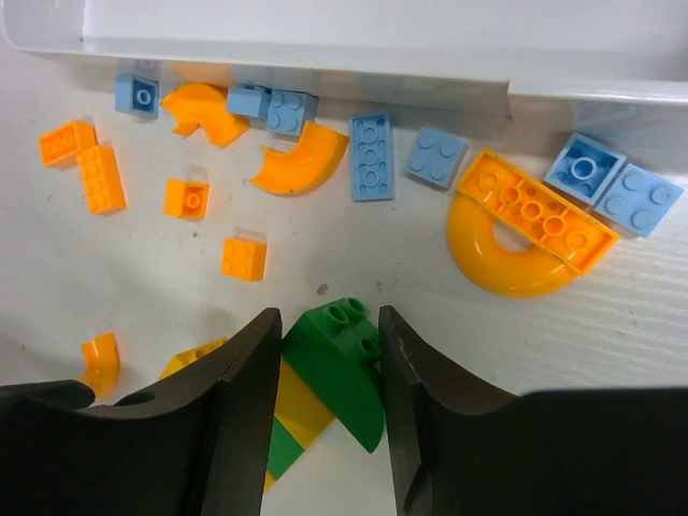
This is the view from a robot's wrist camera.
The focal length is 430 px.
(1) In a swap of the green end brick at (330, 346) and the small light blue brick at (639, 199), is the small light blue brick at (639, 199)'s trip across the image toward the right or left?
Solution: left
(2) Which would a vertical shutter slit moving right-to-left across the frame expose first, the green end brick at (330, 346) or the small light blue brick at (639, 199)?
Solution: the small light blue brick
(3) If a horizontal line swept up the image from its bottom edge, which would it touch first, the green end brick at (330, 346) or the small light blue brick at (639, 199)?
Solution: the green end brick
